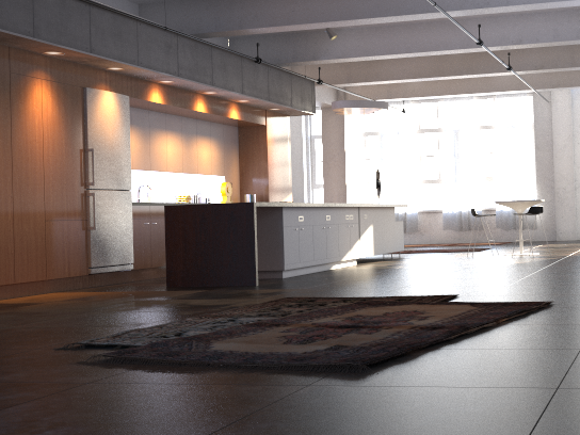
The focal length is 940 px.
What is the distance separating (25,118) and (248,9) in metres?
3.97

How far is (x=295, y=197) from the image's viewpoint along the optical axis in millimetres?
25369

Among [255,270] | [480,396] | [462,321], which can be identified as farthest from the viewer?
[255,270]

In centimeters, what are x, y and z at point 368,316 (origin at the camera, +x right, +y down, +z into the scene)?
(56, 71, 679)

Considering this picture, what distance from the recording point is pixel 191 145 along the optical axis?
15543 mm

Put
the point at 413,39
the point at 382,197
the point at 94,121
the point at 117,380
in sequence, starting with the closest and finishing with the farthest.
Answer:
the point at 117,380, the point at 94,121, the point at 413,39, the point at 382,197

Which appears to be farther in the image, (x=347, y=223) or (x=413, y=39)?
(x=413, y=39)

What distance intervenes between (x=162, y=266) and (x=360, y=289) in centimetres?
454

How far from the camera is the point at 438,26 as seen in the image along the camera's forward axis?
15455 millimetres

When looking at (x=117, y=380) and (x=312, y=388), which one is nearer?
(x=312, y=388)

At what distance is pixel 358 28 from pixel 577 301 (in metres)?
9.50

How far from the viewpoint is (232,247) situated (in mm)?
11101

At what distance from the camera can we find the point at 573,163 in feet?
74.3

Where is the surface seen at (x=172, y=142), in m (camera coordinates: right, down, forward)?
(-1.79, -1.17, 14.98)

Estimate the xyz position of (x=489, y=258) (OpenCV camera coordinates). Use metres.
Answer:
(3.25, 0.68, 15.16)

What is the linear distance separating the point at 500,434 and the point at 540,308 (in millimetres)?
4079

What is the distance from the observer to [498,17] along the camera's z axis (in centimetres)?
1507

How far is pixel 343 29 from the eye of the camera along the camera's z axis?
16.1 meters

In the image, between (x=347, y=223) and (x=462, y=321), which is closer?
(x=462, y=321)

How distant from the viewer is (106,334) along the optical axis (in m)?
6.72

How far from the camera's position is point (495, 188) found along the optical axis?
23.7 m

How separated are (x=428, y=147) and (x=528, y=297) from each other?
16673mm

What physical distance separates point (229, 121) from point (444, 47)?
12.4ft
